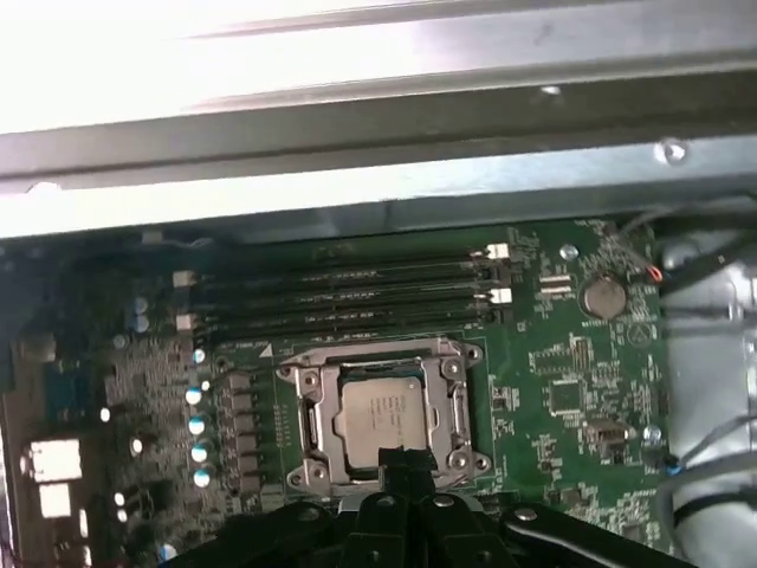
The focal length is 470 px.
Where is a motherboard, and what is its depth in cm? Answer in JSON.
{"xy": [245, 375], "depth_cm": 23.3}
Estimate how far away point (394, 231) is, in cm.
23.3
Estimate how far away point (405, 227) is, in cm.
22.5
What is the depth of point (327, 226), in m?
0.226
